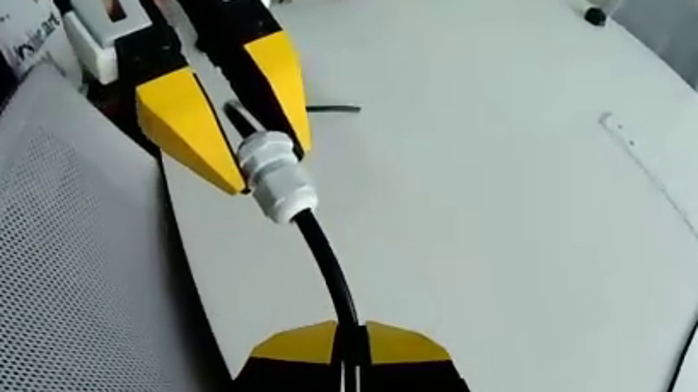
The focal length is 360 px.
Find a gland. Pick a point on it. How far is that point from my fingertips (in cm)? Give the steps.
Where the fingertips would meet: at (349, 313), depth ≈ 12.5 cm
Gland: at (272, 176), depth ≈ 11.2 cm
Ahead = object depth - fingertip depth = 11.2 - 12.5 = -1.3 cm
Right of the fingertips ≈ -2.5 cm
Down from the fingertips ≈ -5.3 cm
Straight-line distance = √(ahead² + right² + down²) = √((-1.3)² + (-2.5)² + (-5.3)²) = 6.0 cm
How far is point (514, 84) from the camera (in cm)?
48.9
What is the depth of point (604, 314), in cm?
25.4
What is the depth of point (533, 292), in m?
0.27
